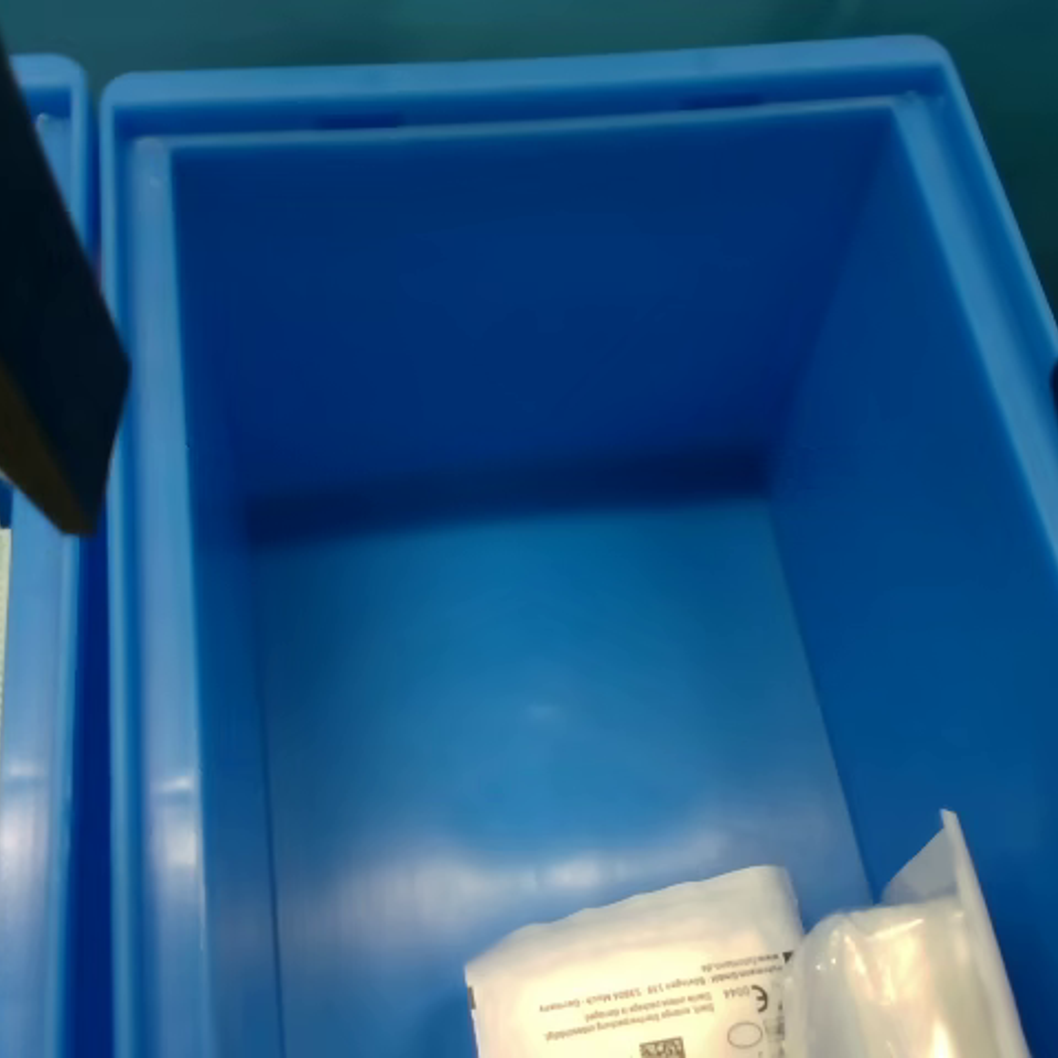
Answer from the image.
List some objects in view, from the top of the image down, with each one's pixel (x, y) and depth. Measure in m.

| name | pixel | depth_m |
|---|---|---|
| white medical package | [682, 970] | 0.261 |
| white medical package | [920, 973] | 0.225 |

